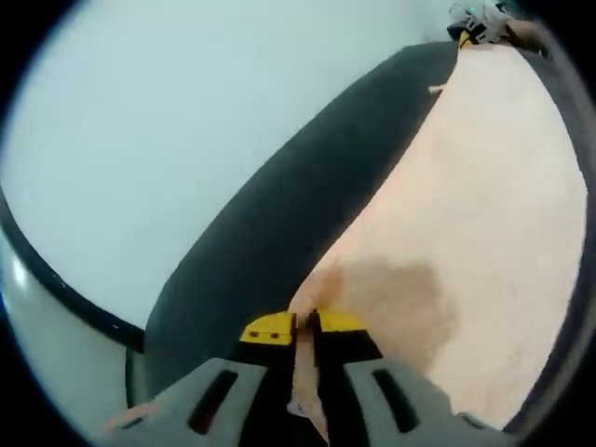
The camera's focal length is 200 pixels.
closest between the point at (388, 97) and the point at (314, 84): point at (388, 97)
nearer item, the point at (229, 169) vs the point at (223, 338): point at (223, 338)
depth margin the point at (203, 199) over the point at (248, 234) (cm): 9.0
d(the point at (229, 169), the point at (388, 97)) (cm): 30.5
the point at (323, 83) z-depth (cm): 35.6
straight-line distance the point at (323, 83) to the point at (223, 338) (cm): 48.7
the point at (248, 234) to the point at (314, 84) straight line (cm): 34.7
